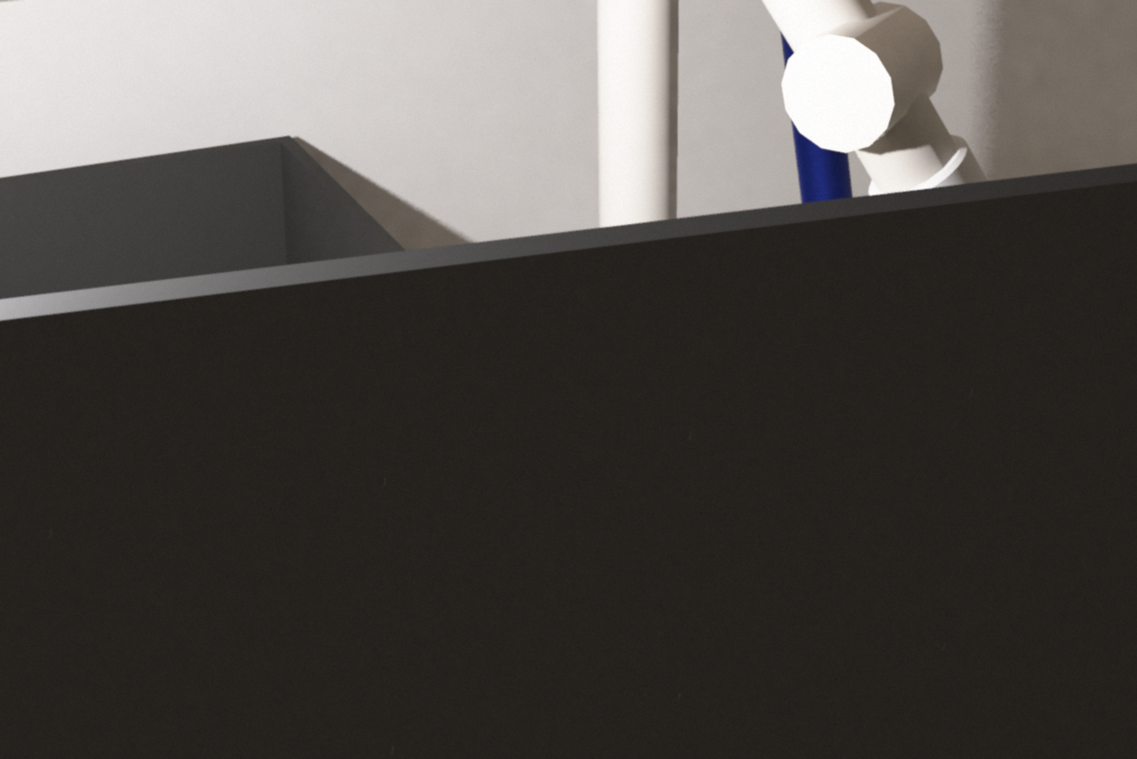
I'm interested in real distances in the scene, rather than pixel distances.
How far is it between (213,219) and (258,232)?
0.045 meters

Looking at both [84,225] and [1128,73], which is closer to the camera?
[84,225]

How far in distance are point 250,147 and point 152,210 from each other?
10.2cm

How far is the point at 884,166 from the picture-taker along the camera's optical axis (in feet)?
4.410

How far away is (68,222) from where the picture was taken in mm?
1877

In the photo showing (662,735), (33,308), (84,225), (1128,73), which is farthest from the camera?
(1128,73)

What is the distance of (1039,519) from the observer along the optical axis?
1.076m

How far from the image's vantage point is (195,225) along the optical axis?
1.930m

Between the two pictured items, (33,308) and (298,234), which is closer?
(33,308)

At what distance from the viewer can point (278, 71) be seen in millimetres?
1946

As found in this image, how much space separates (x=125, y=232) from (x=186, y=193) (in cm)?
6.3

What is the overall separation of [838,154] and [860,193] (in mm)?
542

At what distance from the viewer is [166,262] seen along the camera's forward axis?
6.341 ft

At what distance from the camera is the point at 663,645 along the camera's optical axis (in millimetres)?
1034

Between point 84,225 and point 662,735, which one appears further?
point 84,225

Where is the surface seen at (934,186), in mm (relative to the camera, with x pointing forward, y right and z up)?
(1339, 225, 119)

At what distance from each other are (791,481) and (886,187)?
39.1cm

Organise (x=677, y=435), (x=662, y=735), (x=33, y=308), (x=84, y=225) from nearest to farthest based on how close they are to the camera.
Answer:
(x=33, y=308) < (x=677, y=435) < (x=662, y=735) < (x=84, y=225)

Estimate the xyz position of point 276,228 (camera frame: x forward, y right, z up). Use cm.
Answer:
(196.6, -26.3, 13.6)

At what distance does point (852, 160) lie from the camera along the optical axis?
2181mm

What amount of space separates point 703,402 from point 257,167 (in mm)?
1029

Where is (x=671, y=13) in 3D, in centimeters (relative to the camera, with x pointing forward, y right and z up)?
(149.0, 7.0, 25.0)

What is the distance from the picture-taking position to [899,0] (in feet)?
6.954
